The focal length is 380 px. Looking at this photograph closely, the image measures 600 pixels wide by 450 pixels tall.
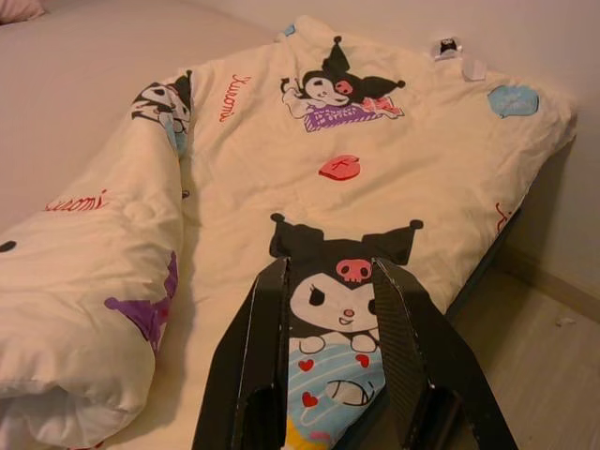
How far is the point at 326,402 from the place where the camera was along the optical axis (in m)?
0.345

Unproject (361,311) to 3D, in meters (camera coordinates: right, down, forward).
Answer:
(0.065, 0.098, 0.412)

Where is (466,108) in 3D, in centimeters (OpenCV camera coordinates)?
(29.7, -20.2, 68.5)

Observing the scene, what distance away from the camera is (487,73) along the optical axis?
0.729 m

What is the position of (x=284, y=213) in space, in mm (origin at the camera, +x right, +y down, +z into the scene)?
(-24, -11, 554)

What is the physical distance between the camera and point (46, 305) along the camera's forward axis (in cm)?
32.2

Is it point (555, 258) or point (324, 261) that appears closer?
point (324, 261)

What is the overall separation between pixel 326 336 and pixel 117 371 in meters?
0.194

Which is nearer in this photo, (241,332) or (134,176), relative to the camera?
(241,332)

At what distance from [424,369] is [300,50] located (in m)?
0.913

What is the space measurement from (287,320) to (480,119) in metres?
0.680

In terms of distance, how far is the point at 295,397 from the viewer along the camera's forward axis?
0.346m

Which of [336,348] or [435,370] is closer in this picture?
[435,370]

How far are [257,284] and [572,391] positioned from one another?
977 mm

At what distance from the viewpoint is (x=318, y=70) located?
2.725 ft

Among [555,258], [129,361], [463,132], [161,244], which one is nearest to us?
[129,361]

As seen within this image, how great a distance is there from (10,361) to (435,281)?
1.339ft

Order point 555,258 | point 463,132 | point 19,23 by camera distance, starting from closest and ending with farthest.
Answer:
point 463,132 → point 555,258 → point 19,23

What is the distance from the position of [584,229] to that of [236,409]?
0.959 meters

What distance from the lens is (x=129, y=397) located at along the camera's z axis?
0.307 m

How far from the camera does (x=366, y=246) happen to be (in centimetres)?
48.2

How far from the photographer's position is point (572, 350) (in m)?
0.847

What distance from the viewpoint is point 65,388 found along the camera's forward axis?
0.928 ft
